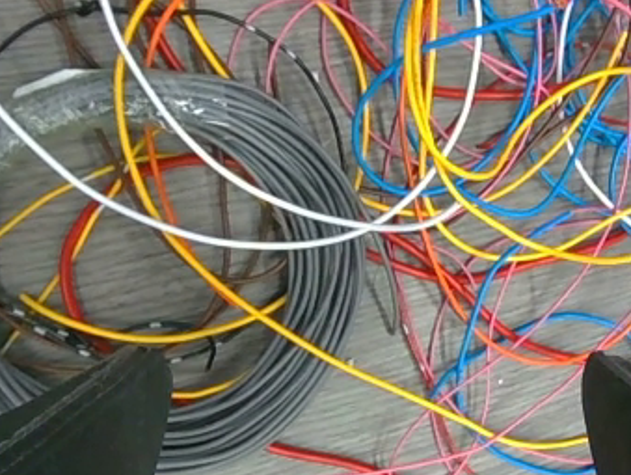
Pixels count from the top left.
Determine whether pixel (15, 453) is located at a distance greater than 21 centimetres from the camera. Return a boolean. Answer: False
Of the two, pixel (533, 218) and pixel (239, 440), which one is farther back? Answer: Pixel (533, 218).
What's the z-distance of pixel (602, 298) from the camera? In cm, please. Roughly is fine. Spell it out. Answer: Twenty-six centimetres.
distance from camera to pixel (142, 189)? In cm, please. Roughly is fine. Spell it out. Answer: Twenty centimetres.
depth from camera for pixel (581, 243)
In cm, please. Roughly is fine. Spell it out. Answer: Twenty-six centimetres.
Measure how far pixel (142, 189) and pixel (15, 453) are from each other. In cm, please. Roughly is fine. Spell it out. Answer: Eleven centimetres.
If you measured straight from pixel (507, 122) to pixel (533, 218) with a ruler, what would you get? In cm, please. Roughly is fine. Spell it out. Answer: Four centimetres.
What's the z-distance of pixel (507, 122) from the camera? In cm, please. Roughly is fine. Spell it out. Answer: Twenty-five centimetres.
